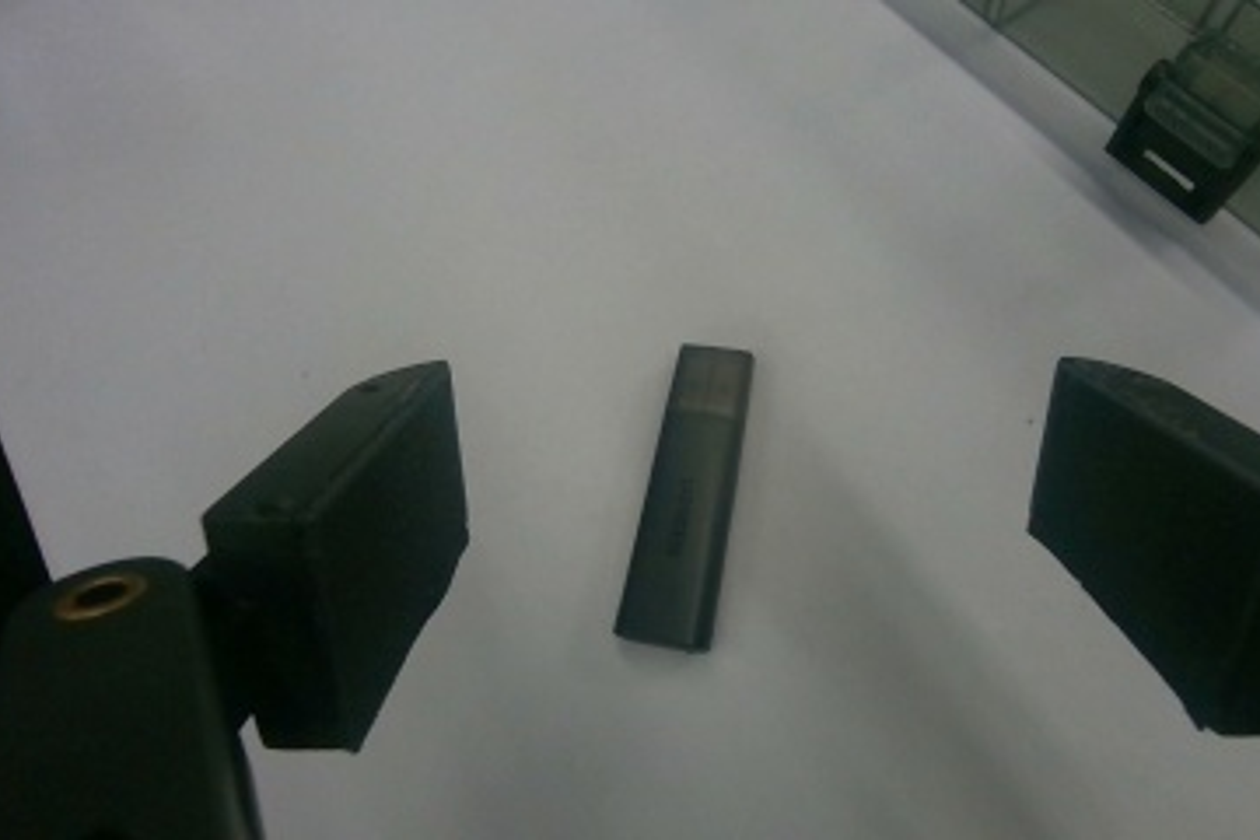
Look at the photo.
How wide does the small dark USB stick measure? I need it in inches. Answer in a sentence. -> That'd be about 0.6 inches.
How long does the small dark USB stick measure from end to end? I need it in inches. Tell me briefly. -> Best guess, 2.4 inches.
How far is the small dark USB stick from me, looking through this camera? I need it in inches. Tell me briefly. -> About 5.8 inches.
